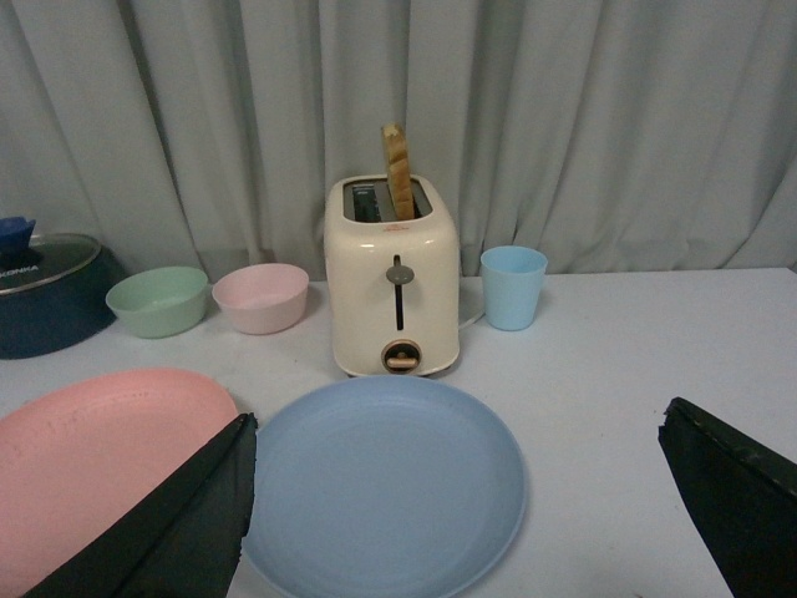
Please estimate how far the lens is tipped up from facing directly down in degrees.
61 degrees
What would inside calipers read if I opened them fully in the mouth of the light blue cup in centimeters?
7.3 cm
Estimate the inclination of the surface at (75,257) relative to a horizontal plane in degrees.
5 degrees
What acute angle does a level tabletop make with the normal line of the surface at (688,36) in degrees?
7 degrees
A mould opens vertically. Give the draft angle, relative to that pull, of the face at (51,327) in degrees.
3 degrees
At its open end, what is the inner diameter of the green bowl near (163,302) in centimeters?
11.2 cm
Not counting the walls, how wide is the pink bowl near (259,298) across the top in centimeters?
11.4 cm
